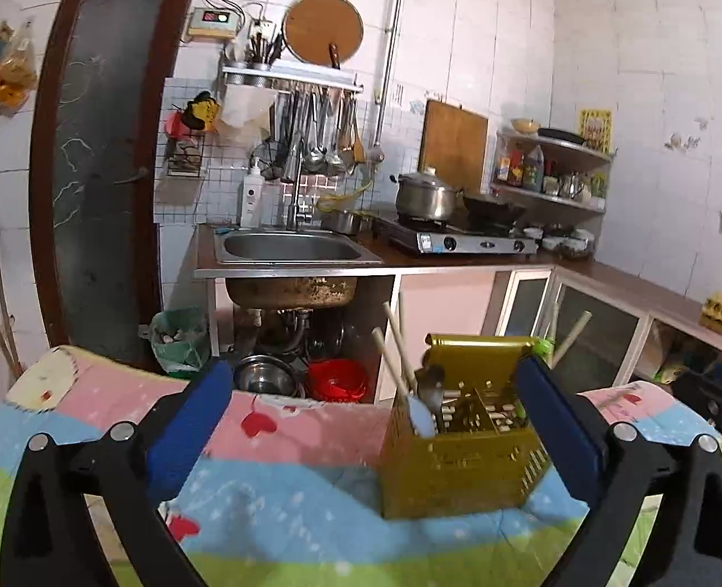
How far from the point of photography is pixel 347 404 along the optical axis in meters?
0.44

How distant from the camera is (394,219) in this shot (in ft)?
4.60

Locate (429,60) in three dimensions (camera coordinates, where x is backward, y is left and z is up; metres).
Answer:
(-1.447, -0.344, 1.170)

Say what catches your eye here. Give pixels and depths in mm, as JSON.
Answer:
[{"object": "sink counter", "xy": [289, 247], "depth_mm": 1151}, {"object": "metal spoon", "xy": [432, 382], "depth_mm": 284}, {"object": "yellow perforated utensil caddy", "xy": [463, 461], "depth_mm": 245}, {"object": "light blue spatula", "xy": [421, 413], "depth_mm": 245}, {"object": "cartoon-print cloth", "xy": [289, 512], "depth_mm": 269}, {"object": "brown door", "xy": [98, 169], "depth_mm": 1041}]

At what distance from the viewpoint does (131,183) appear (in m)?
1.13

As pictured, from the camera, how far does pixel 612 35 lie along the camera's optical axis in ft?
4.30

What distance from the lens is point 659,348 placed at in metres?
1.08

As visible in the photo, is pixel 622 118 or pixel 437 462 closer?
pixel 437 462

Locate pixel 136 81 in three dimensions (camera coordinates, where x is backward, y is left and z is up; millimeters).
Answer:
(-972, 907, 807)

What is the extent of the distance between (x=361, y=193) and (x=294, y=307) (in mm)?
684

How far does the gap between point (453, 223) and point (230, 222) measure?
0.98m

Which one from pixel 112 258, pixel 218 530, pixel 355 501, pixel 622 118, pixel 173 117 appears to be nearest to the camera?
pixel 218 530

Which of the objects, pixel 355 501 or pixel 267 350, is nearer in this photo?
pixel 355 501

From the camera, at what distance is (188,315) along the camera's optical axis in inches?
51.38

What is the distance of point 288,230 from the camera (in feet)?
4.40

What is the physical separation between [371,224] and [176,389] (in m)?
1.22

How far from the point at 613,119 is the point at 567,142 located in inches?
17.35

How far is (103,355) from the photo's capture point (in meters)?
1.31
